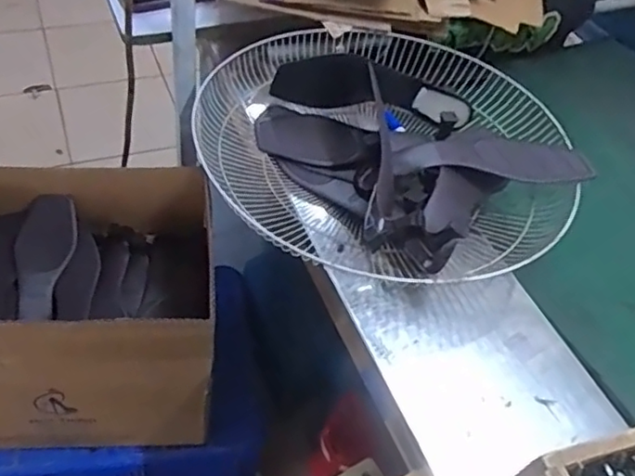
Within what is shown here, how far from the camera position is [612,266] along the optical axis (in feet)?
2.472

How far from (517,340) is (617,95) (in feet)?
2.006

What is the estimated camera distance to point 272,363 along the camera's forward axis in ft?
4.094

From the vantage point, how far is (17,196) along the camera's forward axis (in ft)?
2.923

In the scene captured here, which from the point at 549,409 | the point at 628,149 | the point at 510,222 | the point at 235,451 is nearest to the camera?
the point at 549,409

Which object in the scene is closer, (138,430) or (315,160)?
(315,160)

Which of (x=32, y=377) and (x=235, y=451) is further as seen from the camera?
(x=235, y=451)

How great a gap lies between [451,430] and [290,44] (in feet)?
1.781

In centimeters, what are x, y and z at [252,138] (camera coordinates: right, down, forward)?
(-8.2, -12.3, 73.3)

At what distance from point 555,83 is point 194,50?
1.922 ft

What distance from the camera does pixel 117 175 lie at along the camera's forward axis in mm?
893

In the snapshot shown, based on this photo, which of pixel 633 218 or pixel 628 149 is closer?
pixel 633 218

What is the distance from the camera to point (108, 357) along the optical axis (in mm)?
760

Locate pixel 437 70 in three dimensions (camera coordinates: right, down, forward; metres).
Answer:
(0.168, -0.239, 0.872)

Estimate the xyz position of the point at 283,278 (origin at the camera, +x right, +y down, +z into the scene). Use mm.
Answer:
(-73, 85, 1257)

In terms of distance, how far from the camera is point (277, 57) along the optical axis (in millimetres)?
841

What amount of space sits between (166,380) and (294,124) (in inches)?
15.46

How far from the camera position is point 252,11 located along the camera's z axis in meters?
0.886

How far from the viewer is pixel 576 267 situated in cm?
75.0

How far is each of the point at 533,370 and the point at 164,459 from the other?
65.9 cm

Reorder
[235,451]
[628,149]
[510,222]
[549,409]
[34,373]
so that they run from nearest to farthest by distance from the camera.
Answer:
1. [549,409]
2. [510,222]
3. [34,373]
4. [628,149]
5. [235,451]

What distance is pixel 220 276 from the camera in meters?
1.228

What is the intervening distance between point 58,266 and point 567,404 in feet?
2.251
